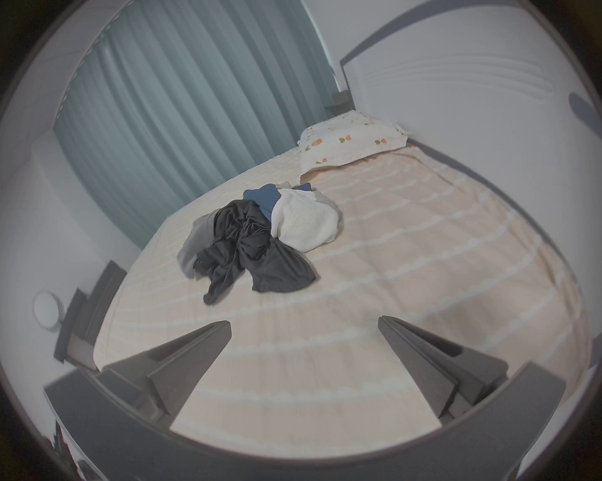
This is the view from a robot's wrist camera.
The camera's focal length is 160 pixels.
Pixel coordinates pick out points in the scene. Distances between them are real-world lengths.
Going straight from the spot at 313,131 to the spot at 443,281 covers 89.4 cm.
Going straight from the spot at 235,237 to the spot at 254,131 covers 121.2 cm.
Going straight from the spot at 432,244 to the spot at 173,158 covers 194.9 cm.
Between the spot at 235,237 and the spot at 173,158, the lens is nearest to the spot at 235,237.
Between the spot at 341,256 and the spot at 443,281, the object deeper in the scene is the spot at 341,256.
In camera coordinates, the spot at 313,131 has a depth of 78.1 cm.
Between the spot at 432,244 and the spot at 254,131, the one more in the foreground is the spot at 432,244.
